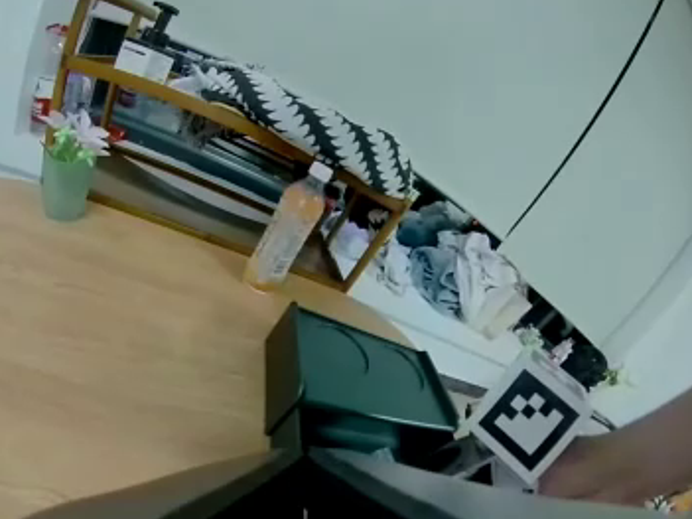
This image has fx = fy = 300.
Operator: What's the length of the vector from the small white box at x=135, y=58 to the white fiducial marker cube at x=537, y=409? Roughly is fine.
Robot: Approximately 656 mm
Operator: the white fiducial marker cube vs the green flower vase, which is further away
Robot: The green flower vase
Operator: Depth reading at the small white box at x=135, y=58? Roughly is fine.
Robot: Approximately 350 mm
